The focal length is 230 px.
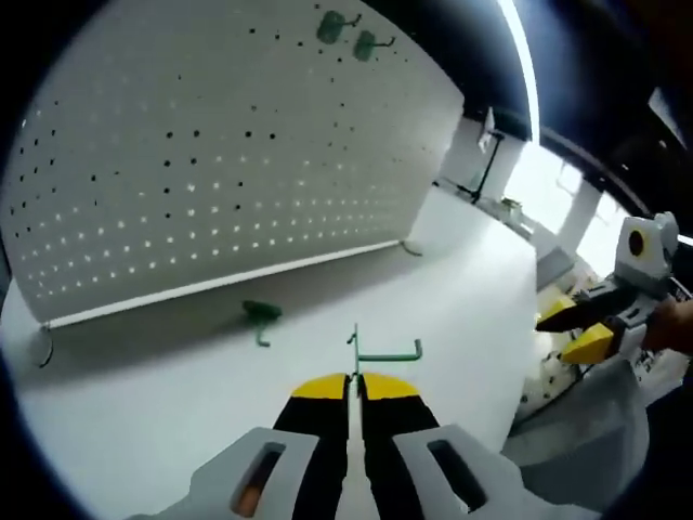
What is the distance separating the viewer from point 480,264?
0.588m

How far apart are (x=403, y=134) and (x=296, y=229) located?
0.219 meters

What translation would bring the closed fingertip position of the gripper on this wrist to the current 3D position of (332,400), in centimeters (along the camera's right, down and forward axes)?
(-0.4, 0.1, -4.8)

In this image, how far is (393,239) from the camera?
49.3 centimetres

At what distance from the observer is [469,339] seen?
1.016ft

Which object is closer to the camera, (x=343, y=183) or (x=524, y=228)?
(x=343, y=183)

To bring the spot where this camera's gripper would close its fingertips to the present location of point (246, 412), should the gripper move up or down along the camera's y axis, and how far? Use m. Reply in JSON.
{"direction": "down", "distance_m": 0.073}

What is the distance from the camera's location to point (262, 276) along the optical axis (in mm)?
295

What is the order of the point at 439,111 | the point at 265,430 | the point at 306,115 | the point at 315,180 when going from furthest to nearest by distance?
the point at 439,111
the point at 315,180
the point at 306,115
the point at 265,430

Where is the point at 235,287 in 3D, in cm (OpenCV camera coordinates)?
(-14.3, 2.8, 26.2)

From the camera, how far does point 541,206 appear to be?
3.537 metres

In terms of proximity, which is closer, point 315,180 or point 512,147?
point 315,180

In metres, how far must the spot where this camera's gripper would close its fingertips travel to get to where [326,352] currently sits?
0.116

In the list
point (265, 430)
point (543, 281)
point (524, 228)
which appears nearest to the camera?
point (265, 430)

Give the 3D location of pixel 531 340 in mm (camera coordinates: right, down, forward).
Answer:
(377, 158, 350)

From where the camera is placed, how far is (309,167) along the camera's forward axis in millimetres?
247

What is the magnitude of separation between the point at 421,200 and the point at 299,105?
0.352 metres

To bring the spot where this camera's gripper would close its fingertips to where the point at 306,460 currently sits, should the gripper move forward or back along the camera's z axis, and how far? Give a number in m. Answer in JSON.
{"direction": "back", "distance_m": 0.081}

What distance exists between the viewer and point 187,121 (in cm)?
12.9

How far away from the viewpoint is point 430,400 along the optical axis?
0.209 meters

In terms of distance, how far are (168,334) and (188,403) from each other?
0.262 feet

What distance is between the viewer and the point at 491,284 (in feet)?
1.653

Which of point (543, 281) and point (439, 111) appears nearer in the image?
point (439, 111)

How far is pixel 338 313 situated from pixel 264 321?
0.301 feet

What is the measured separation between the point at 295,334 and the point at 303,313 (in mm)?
34

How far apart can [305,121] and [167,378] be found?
28.7 centimetres

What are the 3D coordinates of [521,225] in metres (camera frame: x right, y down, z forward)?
(2.348, -0.534, 2.487)
